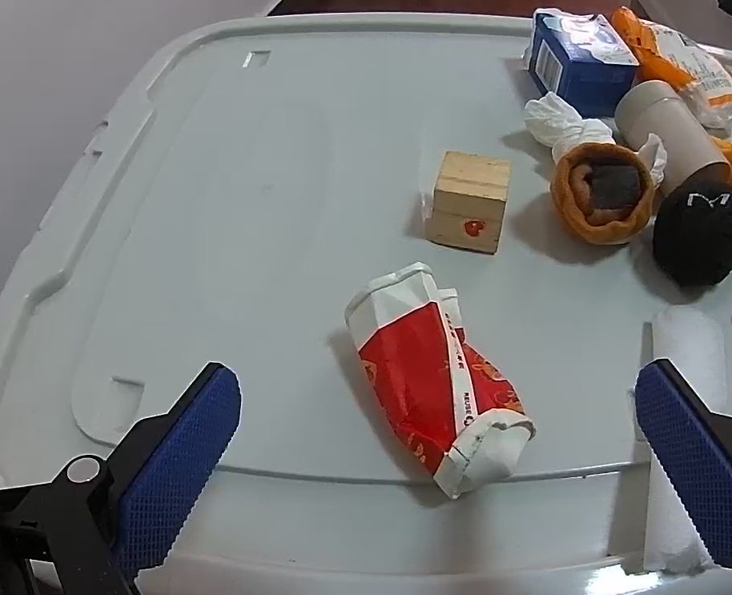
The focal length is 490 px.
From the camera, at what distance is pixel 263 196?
0.269 meters

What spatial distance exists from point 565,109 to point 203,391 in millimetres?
256

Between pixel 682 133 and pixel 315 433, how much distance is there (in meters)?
0.255

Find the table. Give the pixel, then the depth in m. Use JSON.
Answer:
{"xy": [245, 211], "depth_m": 0.263}

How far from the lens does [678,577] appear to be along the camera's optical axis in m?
0.135

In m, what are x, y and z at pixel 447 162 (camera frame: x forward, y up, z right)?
(0.237, 0.068, 0.040)

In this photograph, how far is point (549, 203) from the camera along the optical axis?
256 mm

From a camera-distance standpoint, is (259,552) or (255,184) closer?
(259,552)

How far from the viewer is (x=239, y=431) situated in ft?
0.625

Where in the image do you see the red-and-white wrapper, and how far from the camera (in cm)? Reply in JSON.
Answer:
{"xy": [441, 379], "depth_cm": 16.5}

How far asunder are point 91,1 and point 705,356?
73.2 cm

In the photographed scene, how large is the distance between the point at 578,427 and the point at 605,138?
0.162 metres

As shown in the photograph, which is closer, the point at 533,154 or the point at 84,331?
the point at 84,331

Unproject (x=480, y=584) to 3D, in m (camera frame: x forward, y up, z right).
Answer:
(0.148, -0.102, 0.035)

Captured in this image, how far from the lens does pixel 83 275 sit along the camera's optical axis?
241mm

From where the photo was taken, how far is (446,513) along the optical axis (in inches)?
6.61

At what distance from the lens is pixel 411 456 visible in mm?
181

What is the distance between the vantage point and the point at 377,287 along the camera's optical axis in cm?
18.3

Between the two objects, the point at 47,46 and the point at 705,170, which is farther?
the point at 47,46
